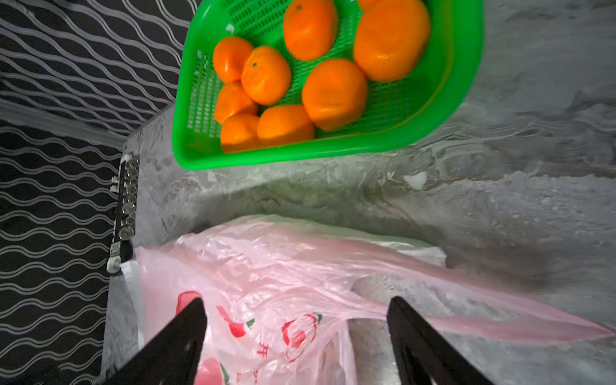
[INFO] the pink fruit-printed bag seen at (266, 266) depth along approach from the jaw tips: 101 millimetres.
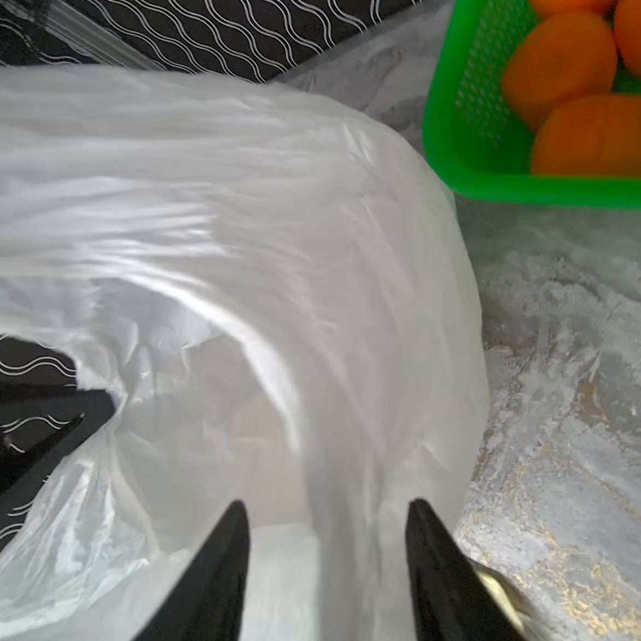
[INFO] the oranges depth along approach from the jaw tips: 253 millimetres.
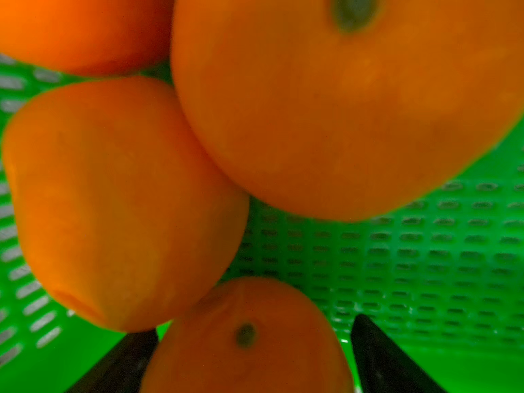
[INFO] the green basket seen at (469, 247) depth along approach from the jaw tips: 11 millimetres.
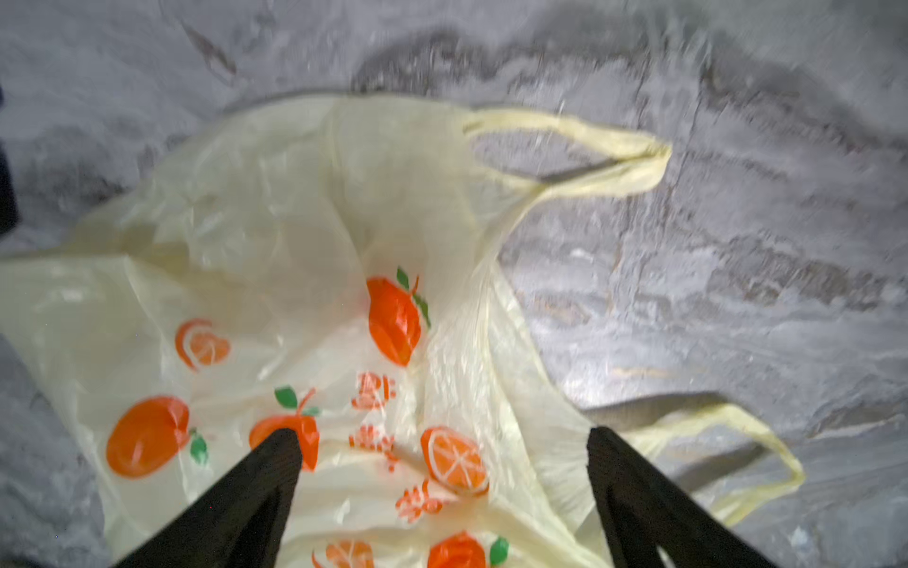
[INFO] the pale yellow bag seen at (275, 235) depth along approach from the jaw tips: 123 millimetres.
